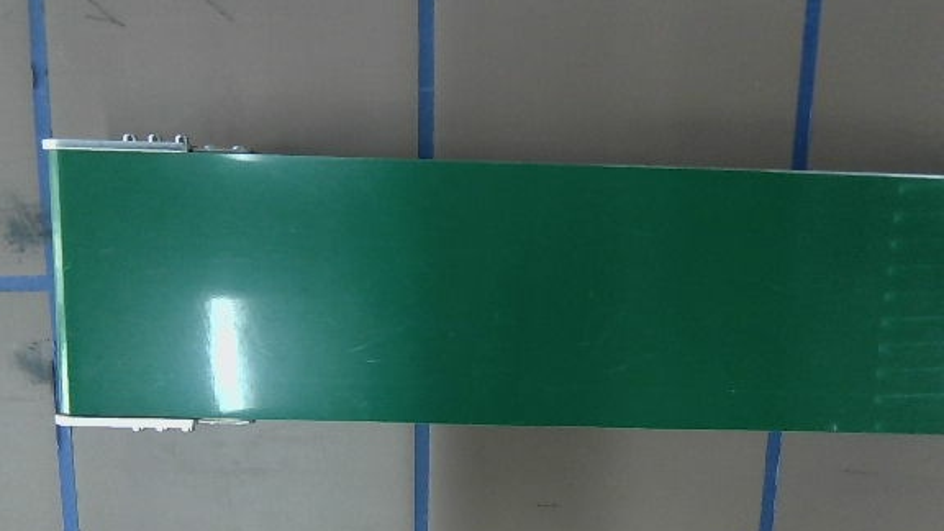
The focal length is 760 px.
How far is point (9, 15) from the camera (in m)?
0.468
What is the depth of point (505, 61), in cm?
47.7
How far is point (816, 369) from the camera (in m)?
0.441
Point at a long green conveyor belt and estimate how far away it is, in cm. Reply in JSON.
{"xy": [235, 285], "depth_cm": 42.7}
